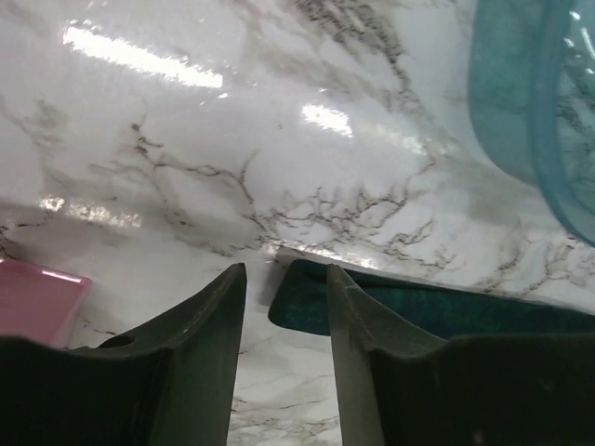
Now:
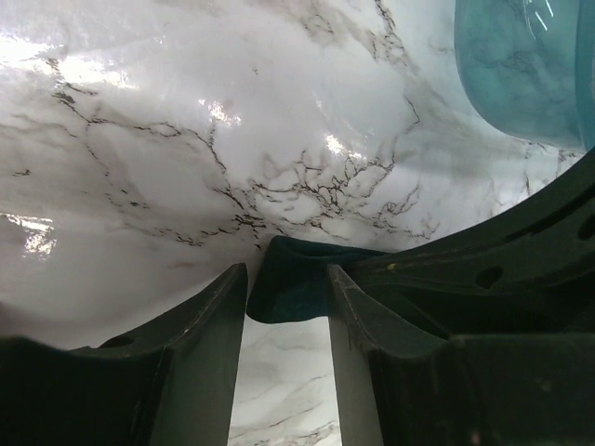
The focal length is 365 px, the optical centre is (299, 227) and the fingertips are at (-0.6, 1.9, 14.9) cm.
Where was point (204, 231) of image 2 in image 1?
[233, 246]
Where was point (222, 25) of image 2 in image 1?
[254, 94]
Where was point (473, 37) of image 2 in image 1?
[494, 87]
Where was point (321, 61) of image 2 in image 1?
[337, 116]
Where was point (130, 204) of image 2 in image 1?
[180, 223]
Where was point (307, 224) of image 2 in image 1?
[320, 247]
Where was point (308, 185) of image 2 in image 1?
[322, 215]
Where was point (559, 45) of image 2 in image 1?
out of view
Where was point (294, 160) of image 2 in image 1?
[310, 195]
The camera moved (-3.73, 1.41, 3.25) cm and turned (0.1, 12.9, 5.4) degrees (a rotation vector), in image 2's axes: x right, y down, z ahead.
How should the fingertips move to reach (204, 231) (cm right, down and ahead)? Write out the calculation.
Match in image 1: (233, 246)
Lens distortion: small
Corrected for the turn = (233, 246) rotated by (-0.1, -12.9, -5.4) degrees = (145, 259)
Shift in x = 145 - 204 = -59 px
Pixels from centre = 145 - 299 = -154 px
Depth = (focal length * move right - pixels from centre * move ahead) / shift = (365 * (-3.73) - (-154) * 3.25) / (-59) = (-1361.45 - (-500.5)) / (-59) = -860.95 / (-59) = 14.6 cm
Right of the camera = (x - centre x) * depth / focal length = (204 - 299) * 14.6 / 365 = -3.8 cm
Down from the camera = (y - centre y) * depth / focal length = (231 - 227) * 14.6 / 365 = 0.2 cm
From the fingertips = (right, down, depth) - fingertips = (-3.8, 0.2, 14.6) - (-0.6, 1.9, 14.9) = (-3.2, -1.7, -0.3) cm
Between the fingers? maybe
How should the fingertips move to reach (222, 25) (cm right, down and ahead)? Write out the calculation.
Match in image 1: (254, 94)
Lens distortion: small
Corrected for the turn = (254, 94) rotated by (-0.1, -12.9, -5.4) degrees = (153, 96)
Shift in y = 96 - 25 = 71 px
Pixels from centre = 96 - 227 = -131 px
Depth = (focal length * move down - pixels from centre * move ahead) / shift = (365 * 1.41 - (-131) * 3.25) / 71 = (514.65 - (-425.75)) / 71 = 940.4 / 71 = 13.2 cm
Right of the camera = (x - centre x) * depth / focal length = (222 - 299) * 13.2 / 365 = -2.8 cm
Down from the camera = (y - centre y) * depth / focal length = (25 - 227) * 13.2 / 365 = -7.3 cm
From the fingertips = (right, down, depth) - fingertips = (-2.8, -7.3, 13.2) - (-0.6, 1.9, 14.9) = (-2.2, -9.2, -1.7) cm
Between the fingers? no
